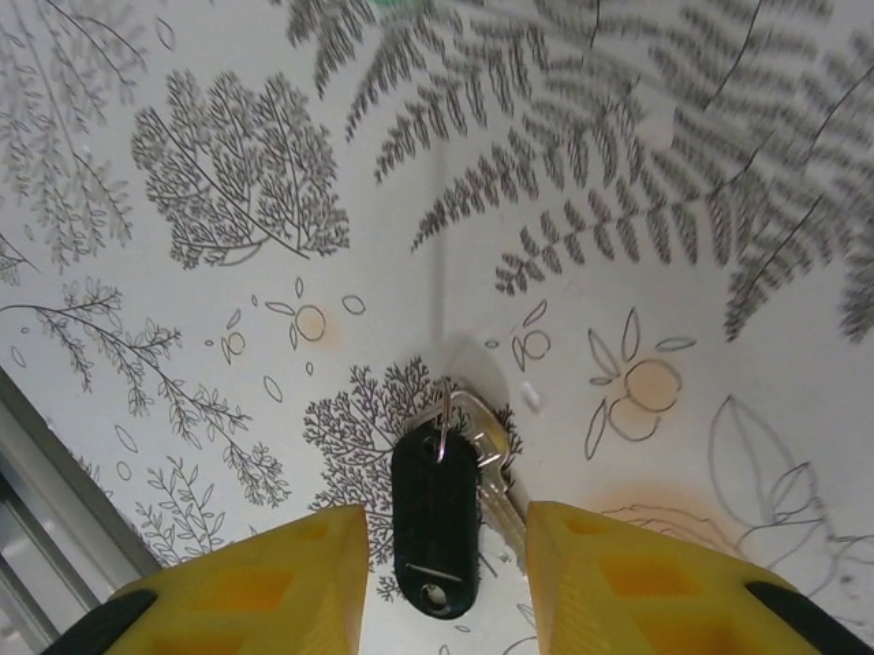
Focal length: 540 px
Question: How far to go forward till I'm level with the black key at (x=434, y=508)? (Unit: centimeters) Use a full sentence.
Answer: The black key at (x=434, y=508) lies ahead of the gripper tips, along the gripper axis, by 2.5 cm.

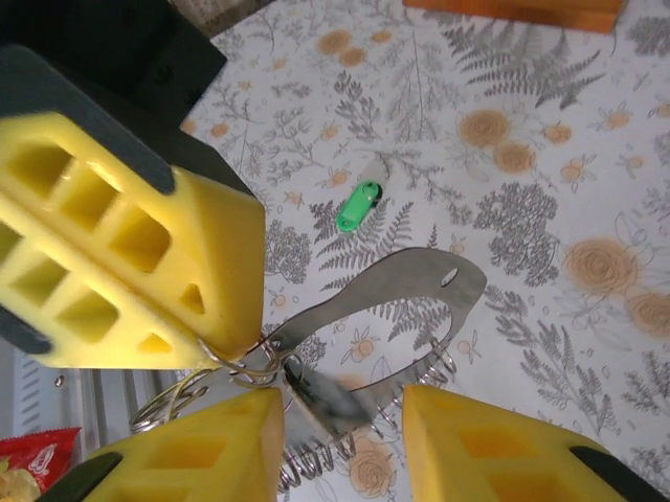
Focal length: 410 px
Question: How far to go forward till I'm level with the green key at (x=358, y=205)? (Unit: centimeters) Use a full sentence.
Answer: The green key at (x=358, y=205) lies ahead of the gripper tips, along the gripper axis, by 25.4 cm.

